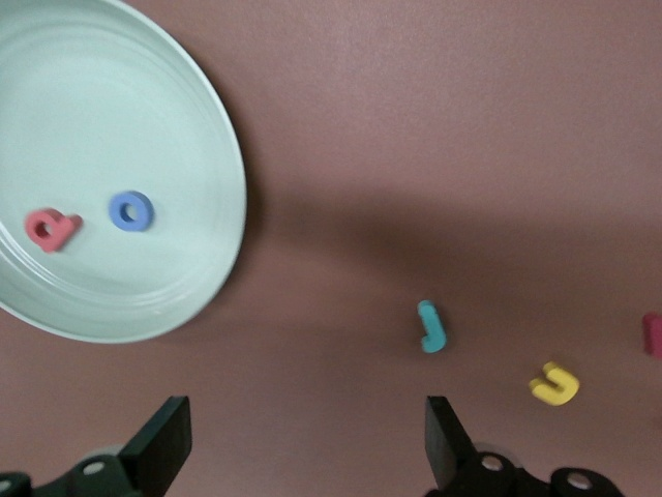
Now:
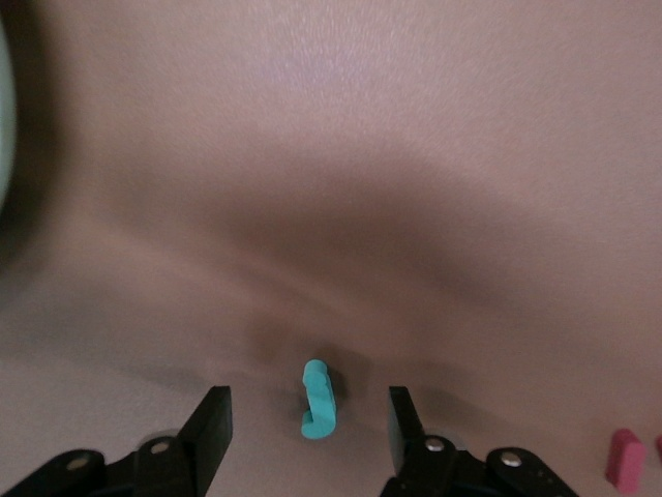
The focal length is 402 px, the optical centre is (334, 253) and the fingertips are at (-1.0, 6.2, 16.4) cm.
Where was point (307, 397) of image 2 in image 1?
[423, 324]
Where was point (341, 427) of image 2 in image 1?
[450, 342]
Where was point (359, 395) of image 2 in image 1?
[460, 322]
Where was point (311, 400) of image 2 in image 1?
[426, 326]
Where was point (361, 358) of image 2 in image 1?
[456, 298]
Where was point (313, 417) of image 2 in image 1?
[429, 338]
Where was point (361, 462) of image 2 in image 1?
[469, 367]
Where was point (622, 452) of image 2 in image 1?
[649, 329]
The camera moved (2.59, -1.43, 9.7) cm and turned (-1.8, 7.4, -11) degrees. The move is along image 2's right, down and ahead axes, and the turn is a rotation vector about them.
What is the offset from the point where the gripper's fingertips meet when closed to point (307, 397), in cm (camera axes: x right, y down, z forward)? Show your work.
Match in image 1: (423, 324)
Lens distortion: small
With the camera's turn undone = (423, 324) rotated by (1.8, -7.4, 11) degrees = (356, 320)
Shift in y = 320 − 397 = -77 px
Pixels from centre = 320 − 253 = 67 px
Depth = (focal length × move down − pixels from centre × move ahead) ÷ shift = (402 × (-1.43) − 67 × 9.7) ÷ (-77) = (-574.86 − 649.9) ÷ (-77) = -1224.76 ÷ (-77) = 15.9 cm
Right of the camera = (x − centre x) × depth ÷ focal length = (307 − 334) × 15.9 ÷ 402 = -1.1 cm
Down from the camera = (y − centre y) × depth ÷ focal length = (397 − 253) × 15.9 ÷ 402 = 5.7 cm
From the fingertips = (right, down, depth) − fingertips = (-1.1, 5.7, 15.9) − (-1.0, 6.2, 16.4) = (-0.1, -0.5, -0.5) cm
Between the fingers? yes
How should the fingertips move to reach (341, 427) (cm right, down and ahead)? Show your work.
Match in image 1: (450, 342)
Lens distortion: small
With the camera's turn undone = (450, 342) rotated by (1.8, -7.4, 11) degrees = (378, 342)
Shift in y = 342 − 427 = -85 px
Pixels from centre = 342 − 253 = 89 px
Depth = (focal length × move down − pixels from centre × move ahead) ÷ shift = (402 × (-1.43) − 89 × 9.7) ÷ (-85) = (-574.86 − 863.3) ÷ (-85) = -1438.16 ÷ (-85) = 16.9 cm
Right of the camera = (x − centre x) × depth ÷ focal length = (341 − 334) × 16.9 ÷ 402 = 0.3 cm
Down from the camera = (y − centre y) × depth ÷ focal length = (427 − 253) × 16.9 ÷ 402 = 7.3 cm
From the fingertips = (right, down, depth) − fingertips = (0.3, 7.3, 16.9) − (-1.0, 6.2, 16.4) = (1.3, 1.1, 0.5) cm
Between the fingers? maybe
